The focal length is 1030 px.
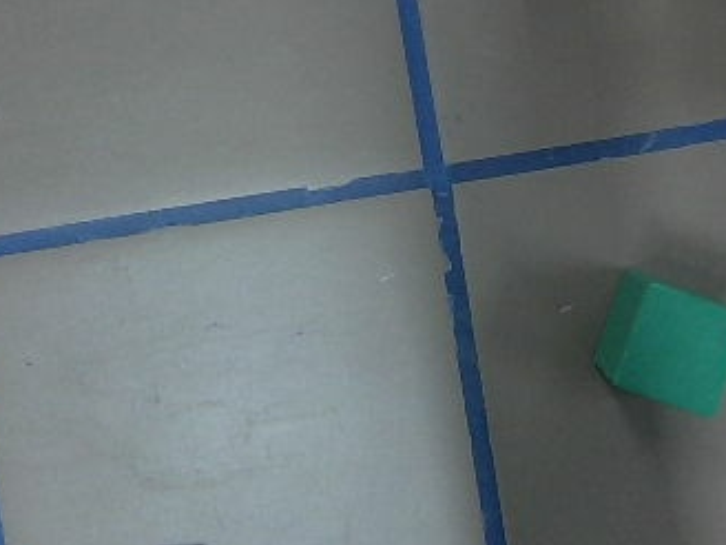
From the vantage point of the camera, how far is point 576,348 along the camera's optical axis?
0.498 m

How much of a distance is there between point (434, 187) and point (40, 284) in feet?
0.632

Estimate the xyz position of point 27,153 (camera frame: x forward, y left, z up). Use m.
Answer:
(0.493, 0.158, 0.056)

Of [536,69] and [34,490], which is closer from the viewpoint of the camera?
[536,69]

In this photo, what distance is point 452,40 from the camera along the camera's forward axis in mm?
480

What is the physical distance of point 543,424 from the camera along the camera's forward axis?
1.650ft

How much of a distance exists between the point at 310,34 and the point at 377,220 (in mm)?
94

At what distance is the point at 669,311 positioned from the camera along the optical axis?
0.441 metres

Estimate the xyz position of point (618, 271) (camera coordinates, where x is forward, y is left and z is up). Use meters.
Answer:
(0.492, -0.124, 0.000)

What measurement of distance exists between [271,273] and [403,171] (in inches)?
3.16

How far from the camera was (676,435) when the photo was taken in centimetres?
50.2

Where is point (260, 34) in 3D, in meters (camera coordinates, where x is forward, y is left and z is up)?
(0.482, 0.049, 0.112)

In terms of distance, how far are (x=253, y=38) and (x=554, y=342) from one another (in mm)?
205

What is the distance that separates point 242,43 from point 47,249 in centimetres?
13.4

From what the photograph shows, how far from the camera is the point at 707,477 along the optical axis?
504 millimetres

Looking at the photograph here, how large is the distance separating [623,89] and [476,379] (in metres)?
0.157

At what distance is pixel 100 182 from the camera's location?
494 mm

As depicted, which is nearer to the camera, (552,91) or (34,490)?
(552,91)

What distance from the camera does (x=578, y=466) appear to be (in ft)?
1.657

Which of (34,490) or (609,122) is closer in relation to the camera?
(609,122)

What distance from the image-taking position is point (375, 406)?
505 mm
